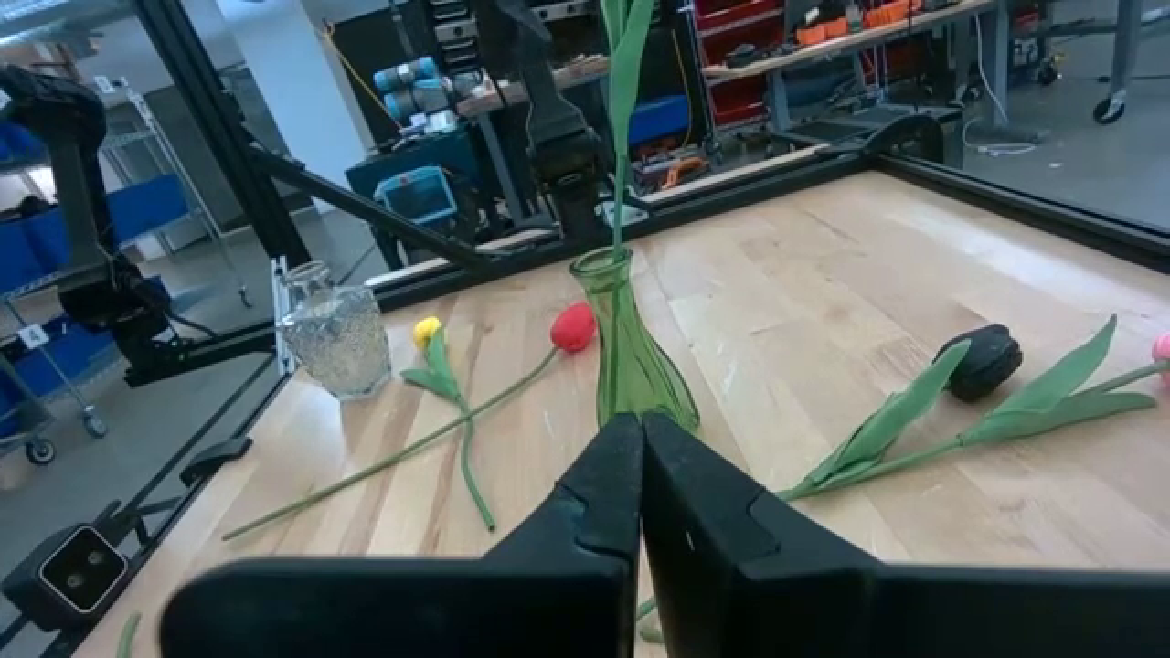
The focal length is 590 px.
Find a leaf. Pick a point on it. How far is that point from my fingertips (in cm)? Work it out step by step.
Where the fingertips would meet: at (646, 432), depth ≈ 10.9 cm
Leaf: at (860, 454), depth ≈ 30.3 cm
Forward = object depth - fingertip depth = 30.3 - 10.9 = 19.4 cm
Right of the fingertips ≈ 13.0 cm
Down from the fingertips ≈ 4.5 cm
Straight-line distance = √(forward² + right² + down²) = √(19.4² + 13.0² + 4.5²) = 23.8 cm
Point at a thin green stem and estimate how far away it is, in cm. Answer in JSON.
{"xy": [501, 395], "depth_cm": 48.1}
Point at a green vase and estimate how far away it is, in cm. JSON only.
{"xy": [640, 381], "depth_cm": 34.3}
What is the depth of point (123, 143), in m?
3.457
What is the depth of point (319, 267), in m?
0.539
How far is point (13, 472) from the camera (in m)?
2.785
